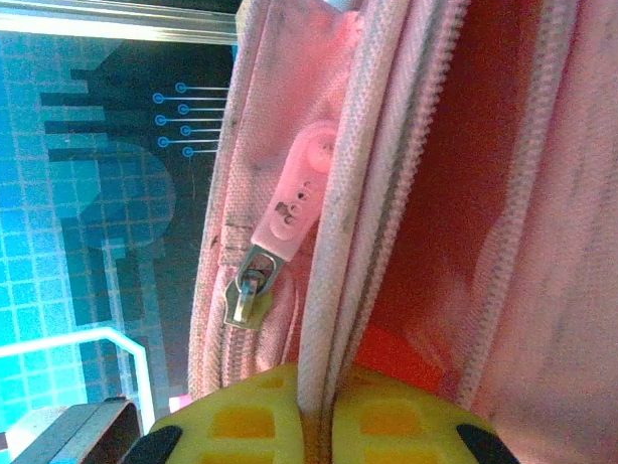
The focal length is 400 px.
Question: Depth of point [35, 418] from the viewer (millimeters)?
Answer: Roughly 144 millimeters

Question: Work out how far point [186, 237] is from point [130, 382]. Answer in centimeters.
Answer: Roughly 26.8 centimeters

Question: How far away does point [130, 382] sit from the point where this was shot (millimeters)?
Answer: Roughly 671 millimeters

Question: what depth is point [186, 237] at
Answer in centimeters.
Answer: Roughly 69.9 centimeters

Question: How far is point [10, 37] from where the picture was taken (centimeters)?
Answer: Roughly 59.1 centimeters

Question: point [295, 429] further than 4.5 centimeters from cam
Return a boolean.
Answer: True

